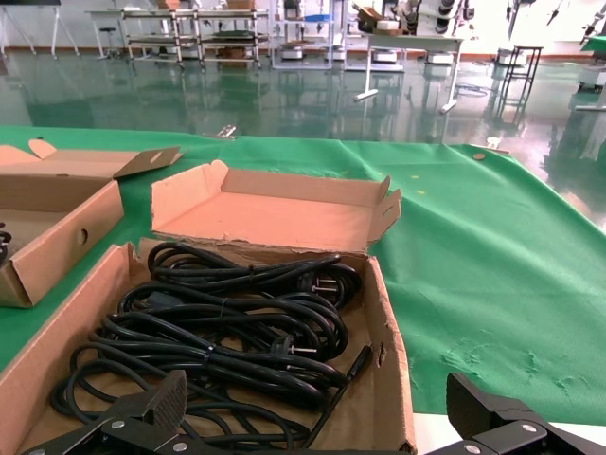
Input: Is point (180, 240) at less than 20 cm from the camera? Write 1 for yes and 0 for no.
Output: 0
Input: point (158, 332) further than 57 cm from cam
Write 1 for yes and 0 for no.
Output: 0
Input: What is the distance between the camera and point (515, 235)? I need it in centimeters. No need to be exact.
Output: 43 cm, roughly.
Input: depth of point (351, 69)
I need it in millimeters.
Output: Roughly 4124 mm.
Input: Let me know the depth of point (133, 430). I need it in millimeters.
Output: Close to 96 mm.
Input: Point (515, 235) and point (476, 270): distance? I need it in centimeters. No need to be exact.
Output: 10 cm
